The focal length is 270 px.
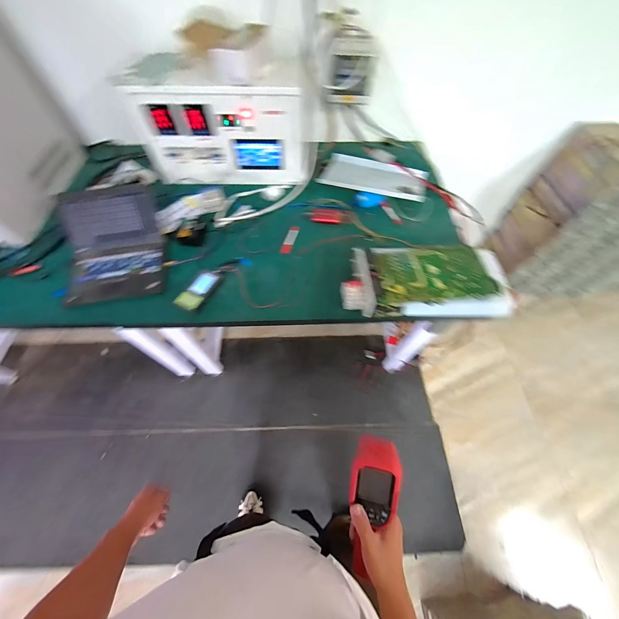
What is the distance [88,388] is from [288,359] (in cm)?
117.8

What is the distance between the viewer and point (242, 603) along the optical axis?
29.6 centimetres

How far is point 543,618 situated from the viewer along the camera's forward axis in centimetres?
92.7

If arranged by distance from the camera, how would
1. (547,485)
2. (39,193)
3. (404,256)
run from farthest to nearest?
(547,485), (39,193), (404,256)

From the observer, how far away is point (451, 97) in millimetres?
1789

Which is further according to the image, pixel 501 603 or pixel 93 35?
pixel 93 35

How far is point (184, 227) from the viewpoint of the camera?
0.94 meters

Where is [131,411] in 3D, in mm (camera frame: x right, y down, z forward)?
(-974, 561, 1451)

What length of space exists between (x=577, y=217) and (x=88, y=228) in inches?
84.66

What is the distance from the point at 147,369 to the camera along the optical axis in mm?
1550

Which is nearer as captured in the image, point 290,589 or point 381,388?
point 290,589

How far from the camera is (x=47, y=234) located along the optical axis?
986 mm

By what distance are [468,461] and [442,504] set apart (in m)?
0.27

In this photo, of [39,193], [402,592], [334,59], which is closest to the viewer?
[402,592]

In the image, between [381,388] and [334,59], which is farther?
[381,388]

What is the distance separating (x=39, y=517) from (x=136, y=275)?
53.75 inches

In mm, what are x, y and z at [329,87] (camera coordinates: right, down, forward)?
(76, -845, 1010)

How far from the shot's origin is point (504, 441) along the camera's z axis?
54.08 inches

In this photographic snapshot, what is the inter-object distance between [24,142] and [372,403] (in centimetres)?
191.2

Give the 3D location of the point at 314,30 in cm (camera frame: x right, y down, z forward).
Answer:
(1.6, -93.4, 88.8)

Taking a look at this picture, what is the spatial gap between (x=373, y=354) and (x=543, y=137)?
1552mm

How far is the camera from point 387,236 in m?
1.01

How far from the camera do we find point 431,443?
4.512ft
